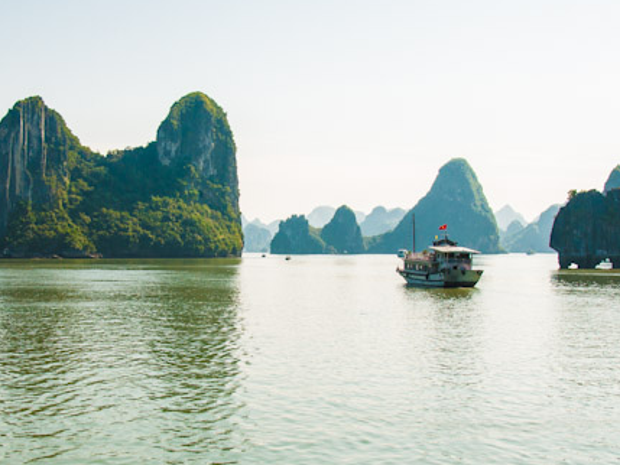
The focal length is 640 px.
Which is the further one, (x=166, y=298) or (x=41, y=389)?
(x=166, y=298)

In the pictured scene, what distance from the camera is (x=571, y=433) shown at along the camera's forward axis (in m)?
17.1

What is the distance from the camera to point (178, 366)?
26.1m

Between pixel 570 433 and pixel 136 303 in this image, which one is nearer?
pixel 570 433

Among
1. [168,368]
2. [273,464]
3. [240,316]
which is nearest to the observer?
[273,464]

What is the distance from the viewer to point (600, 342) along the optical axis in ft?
115

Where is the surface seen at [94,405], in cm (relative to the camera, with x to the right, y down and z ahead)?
(-662, 531, 1917)

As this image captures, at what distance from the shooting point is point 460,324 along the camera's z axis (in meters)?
43.4

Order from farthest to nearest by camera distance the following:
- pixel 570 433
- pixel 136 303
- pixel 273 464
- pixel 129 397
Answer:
1. pixel 136 303
2. pixel 129 397
3. pixel 570 433
4. pixel 273 464

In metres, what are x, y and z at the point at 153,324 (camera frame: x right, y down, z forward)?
(-9.83, 5.80, 39.78)

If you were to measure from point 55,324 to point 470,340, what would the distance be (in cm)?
2500

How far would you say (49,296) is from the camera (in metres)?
60.3

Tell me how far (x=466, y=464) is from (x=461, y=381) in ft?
32.4

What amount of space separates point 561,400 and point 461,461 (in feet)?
26.3

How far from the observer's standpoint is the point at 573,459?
1489 centimetres

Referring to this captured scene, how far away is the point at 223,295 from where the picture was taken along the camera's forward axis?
65.2m

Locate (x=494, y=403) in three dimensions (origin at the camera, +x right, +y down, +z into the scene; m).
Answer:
(5.90, 5.50, 20.55)

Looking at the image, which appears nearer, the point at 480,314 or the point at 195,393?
the point at 195,393

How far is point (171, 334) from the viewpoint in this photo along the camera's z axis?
35459 mm

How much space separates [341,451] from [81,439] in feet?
21.3

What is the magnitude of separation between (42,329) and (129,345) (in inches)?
338

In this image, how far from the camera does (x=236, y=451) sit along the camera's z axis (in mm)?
15001

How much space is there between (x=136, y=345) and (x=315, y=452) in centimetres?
1846
